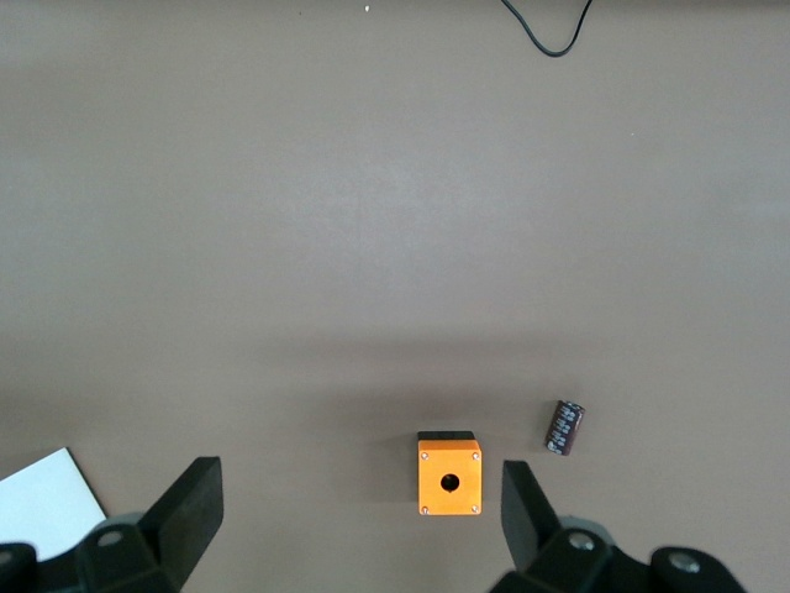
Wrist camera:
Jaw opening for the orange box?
72 millimeters
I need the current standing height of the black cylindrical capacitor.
32 millimeters
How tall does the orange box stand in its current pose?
64 millimeters
